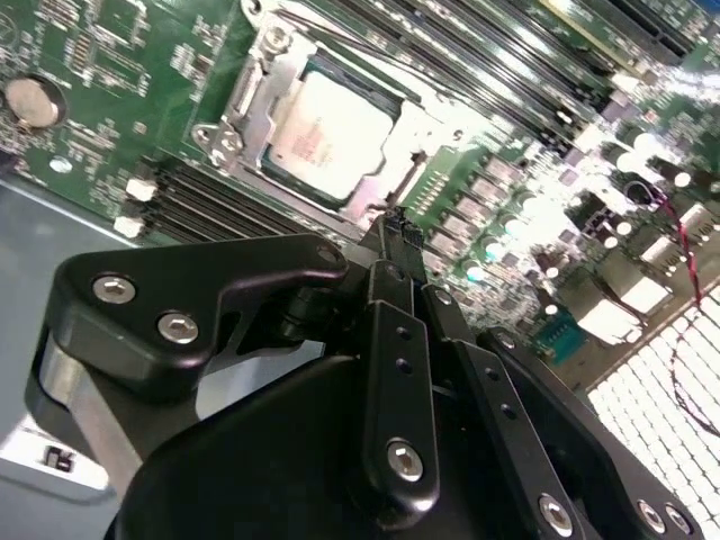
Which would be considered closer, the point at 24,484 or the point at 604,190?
the point at 24,484

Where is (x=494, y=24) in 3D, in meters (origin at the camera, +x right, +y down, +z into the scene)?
(0.051, -0.091, 0.166)

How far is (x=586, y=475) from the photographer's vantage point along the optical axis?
90mm

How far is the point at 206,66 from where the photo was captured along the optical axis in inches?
7.03

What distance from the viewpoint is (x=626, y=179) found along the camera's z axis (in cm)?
19.6

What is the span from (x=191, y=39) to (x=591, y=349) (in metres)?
0.228

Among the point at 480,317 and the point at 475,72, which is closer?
the point at 475,72

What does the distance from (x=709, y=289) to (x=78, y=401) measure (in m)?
0.220

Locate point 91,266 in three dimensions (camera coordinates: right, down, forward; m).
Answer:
(-0.044, 0.000, 0.073)

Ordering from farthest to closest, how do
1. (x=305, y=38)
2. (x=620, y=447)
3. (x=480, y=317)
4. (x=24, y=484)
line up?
(x=480, y=317), (x=305, y=38), (x=24, y=484), (x=620, y=447)

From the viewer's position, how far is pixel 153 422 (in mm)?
66

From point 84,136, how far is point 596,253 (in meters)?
0.243

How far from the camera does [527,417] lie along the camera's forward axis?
86 mm

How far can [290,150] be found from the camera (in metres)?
0.187

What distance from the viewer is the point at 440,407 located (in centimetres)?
8.9

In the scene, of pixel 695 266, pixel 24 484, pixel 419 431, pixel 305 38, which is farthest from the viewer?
pixel 695 266

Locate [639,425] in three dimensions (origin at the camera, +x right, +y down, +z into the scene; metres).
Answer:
(0.116, 0.065, 0.182)

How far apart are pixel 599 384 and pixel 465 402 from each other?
0.153 meters

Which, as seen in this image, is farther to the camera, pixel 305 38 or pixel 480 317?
pixel 480 317

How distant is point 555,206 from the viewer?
0.204m

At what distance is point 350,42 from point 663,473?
0.664 ft

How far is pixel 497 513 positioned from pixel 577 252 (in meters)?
0.175

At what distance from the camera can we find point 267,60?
0.563 feet
